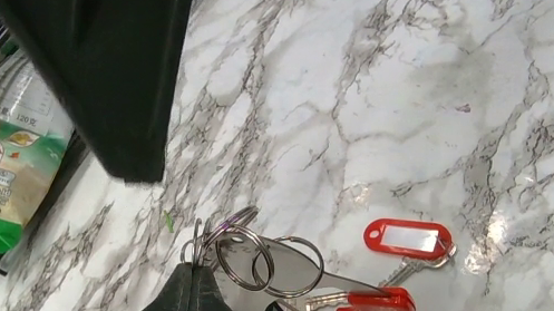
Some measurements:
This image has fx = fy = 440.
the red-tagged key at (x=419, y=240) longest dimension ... 4.8 cm
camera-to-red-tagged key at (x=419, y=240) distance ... 25.0 cm
